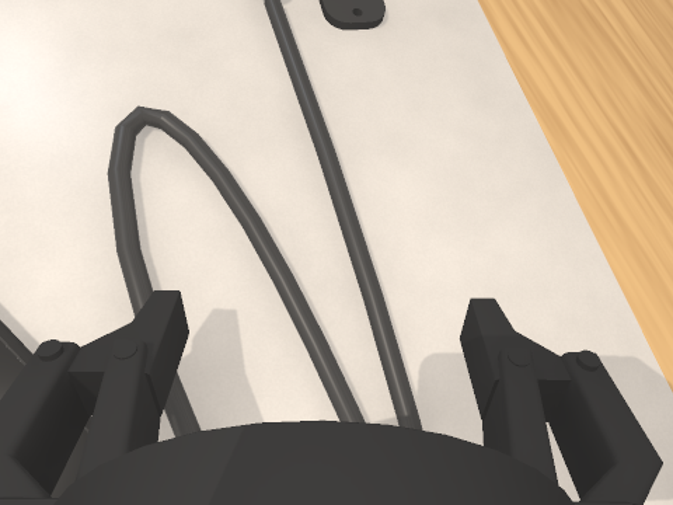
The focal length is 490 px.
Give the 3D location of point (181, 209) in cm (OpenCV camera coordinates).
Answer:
(-4.8, -1.3, 15.3)

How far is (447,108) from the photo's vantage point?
0.185m

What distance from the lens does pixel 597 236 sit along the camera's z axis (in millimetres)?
177

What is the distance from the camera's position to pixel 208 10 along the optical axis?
0.182 meters

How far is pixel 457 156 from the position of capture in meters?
0.178

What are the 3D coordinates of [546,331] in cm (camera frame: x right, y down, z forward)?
(6.9, 2.6, 15.9)

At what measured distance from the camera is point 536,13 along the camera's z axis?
21.3 centimetres

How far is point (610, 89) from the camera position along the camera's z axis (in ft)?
0.670

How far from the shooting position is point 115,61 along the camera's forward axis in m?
0.168

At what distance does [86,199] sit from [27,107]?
3.8 centimetres

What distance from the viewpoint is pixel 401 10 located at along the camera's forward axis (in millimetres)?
199

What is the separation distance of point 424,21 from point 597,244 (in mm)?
111

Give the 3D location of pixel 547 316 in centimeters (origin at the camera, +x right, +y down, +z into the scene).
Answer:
(7.1, 2.1, 16.1)

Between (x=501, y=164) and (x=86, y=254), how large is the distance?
14.2 centimetres

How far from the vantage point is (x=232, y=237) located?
0.500 feet
